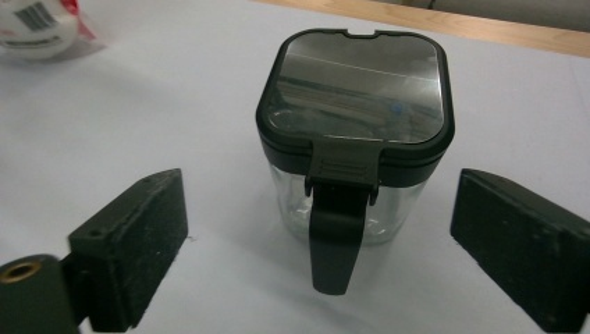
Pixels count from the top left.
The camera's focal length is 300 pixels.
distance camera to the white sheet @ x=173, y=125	0.24 m
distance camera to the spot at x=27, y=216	0.20 m
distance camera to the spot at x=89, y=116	0.26 m
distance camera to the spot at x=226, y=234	0.18 m
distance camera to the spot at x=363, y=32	0.30 m
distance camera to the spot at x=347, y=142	0.11 m
